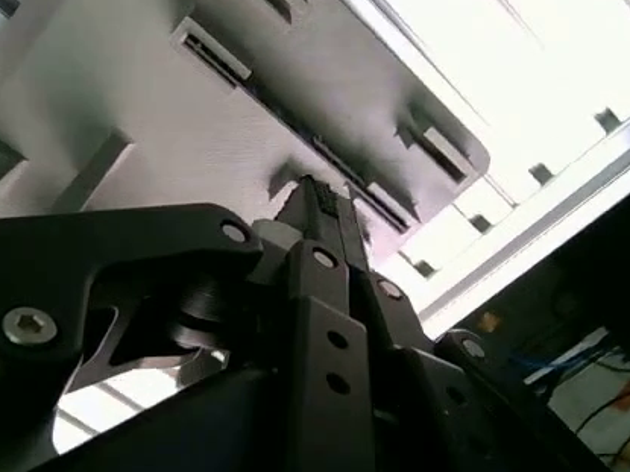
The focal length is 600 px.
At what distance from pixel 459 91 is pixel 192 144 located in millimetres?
132

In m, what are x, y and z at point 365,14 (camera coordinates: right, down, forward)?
(0.022, -0.100, 0.275)

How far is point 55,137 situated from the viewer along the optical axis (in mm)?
291

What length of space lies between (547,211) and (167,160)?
20.1 centimetres

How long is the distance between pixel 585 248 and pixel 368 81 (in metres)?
1.127

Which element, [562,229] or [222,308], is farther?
[562,229]

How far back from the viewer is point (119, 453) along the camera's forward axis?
0.218 feet

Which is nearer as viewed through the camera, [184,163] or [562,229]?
[184,163]

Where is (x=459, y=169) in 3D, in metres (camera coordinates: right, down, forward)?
(0.067, -0.031, 0.285)

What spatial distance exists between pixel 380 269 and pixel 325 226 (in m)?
0.201

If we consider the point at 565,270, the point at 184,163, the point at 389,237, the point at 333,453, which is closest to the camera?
the point at 333,453

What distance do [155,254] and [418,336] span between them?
53 mm

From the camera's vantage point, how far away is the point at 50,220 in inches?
3.67

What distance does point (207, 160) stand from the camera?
299 millimetres

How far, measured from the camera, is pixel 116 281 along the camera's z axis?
0.312ft

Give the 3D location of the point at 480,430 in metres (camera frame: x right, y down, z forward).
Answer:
(0.025, 0.029, 0.091)

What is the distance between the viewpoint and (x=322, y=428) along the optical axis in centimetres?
7.6

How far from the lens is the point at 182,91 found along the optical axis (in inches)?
11.13

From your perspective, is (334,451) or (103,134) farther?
(103,134)

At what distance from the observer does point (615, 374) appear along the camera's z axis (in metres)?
1.322

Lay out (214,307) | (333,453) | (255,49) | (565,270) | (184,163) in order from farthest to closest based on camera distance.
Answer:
(565,270), (184,163), (255,49), (214,307), (333,453)

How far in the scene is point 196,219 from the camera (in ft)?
0.375

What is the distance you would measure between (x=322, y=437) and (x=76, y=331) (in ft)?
0.114
